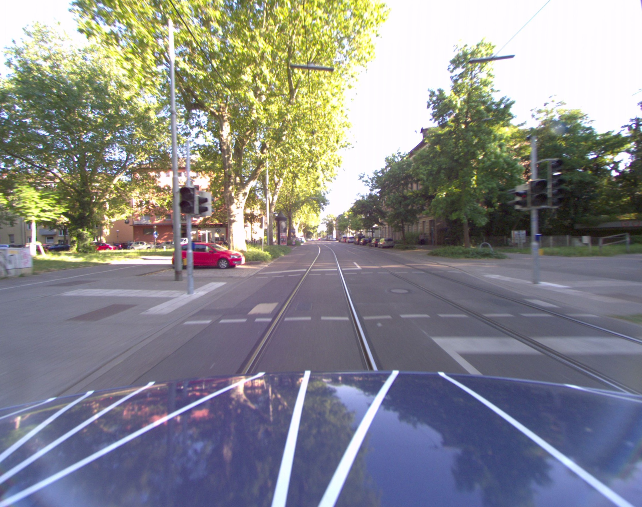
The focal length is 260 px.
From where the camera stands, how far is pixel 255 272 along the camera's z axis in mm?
13259

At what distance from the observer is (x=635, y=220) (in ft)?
80.8

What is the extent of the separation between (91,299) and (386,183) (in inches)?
1154

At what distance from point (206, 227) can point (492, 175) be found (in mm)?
44049

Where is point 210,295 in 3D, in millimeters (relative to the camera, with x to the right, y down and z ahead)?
(-3556, 1322, 8134)

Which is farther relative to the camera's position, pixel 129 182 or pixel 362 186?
pixel 362 186

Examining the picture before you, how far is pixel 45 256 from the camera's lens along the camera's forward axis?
16.0 metres

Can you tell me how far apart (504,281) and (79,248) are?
37.8m

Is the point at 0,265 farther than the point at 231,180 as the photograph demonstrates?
No

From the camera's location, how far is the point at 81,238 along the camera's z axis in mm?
27543

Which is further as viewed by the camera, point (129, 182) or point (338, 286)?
point (129, 182)

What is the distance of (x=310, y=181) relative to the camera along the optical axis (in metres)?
28.8

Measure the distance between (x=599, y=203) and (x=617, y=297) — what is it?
114 feet

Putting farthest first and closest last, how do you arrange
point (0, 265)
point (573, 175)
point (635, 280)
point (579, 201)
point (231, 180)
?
point (579, 201)
point (573, 175)
point (231, 180)
point (0, 265)
point (635, 280)

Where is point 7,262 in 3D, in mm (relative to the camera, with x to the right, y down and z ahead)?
(-12896, 372, 10006)

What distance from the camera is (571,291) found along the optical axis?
24.6 ft

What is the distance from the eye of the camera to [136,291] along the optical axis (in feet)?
27.4

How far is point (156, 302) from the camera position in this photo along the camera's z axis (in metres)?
7.05

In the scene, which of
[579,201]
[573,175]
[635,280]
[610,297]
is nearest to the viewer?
[610,297]

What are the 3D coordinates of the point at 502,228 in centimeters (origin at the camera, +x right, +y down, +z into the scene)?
(2009, -287, 3008)

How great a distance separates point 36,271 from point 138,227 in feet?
144

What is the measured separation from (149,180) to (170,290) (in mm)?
30964

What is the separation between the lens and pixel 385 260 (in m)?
16.6
